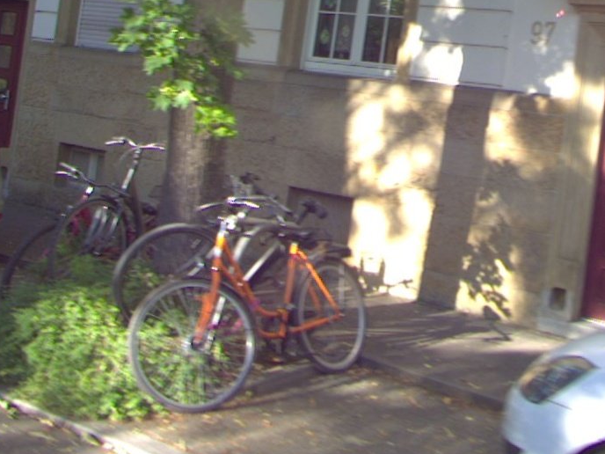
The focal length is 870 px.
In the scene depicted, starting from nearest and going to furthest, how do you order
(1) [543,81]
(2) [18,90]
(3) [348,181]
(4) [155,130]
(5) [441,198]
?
(1) [543,81], (5) [441,198], (3) [348,181], (4) [155,130], (2) [18,90]

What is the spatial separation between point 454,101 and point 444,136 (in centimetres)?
32

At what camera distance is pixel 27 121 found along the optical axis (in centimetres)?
1121

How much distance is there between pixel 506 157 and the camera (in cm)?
736

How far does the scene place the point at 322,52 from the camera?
9.71m

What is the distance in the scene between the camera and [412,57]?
8003 mm

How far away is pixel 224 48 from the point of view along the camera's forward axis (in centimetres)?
557

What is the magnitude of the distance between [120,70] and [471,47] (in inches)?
174

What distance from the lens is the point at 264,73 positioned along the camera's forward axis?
29.5 ft

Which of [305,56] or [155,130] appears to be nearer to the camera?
[305,56]

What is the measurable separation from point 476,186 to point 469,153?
0.93 ft

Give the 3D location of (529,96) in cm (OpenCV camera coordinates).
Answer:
(197, -108, 727)

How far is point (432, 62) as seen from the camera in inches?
311

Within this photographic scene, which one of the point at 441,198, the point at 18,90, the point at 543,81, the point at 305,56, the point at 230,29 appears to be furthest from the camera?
the point at 18,90

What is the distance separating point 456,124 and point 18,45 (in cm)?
669

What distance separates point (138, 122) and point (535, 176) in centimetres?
481

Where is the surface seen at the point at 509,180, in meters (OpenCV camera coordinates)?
(1.80, -0.38, 7.37)

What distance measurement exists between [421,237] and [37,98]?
5601 millimetres

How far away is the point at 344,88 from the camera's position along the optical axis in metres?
8.41

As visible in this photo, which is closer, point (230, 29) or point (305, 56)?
point (230, 29)

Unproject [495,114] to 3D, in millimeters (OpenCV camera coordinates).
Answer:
(1701, -945, 7447)

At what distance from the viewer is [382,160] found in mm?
8151

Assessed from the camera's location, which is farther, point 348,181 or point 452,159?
point 348,181
